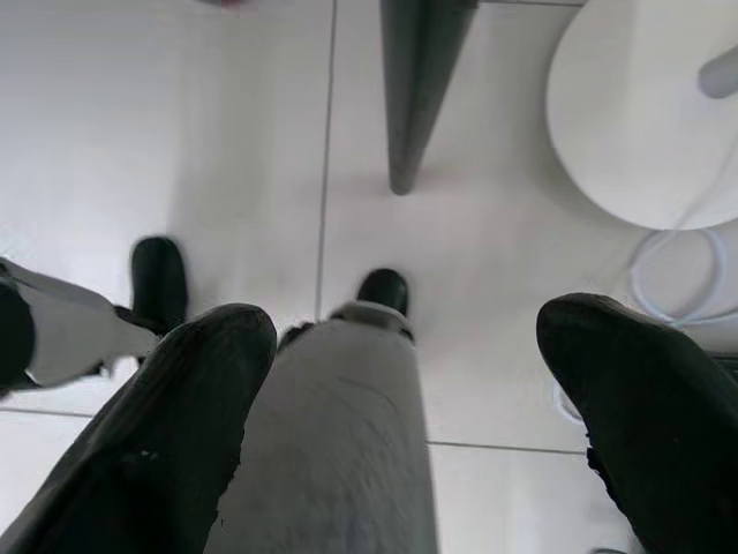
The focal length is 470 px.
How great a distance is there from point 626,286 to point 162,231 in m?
0.59

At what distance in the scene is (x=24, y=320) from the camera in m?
0.32

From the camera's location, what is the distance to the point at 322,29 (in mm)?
584

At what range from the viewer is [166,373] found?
0.222ft

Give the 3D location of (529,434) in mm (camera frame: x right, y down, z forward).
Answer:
(203, 208, 583)

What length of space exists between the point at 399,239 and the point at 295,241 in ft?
0.43

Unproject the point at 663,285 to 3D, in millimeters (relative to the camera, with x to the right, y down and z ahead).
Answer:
(363, 21, 569)

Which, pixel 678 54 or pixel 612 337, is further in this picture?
pixel 678 54

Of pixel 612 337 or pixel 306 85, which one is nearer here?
pixel 612 337

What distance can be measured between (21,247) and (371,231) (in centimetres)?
46.3

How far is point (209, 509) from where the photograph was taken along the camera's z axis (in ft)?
0.23

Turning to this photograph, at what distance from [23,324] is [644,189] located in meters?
0.61

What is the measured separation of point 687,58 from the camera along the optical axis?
20.54 inches

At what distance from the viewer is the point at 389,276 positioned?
1.917 feet

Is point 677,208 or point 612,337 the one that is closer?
point 612,337

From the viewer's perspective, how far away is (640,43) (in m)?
0.53

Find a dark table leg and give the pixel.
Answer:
[416,81]

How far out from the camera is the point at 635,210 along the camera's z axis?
0.54m
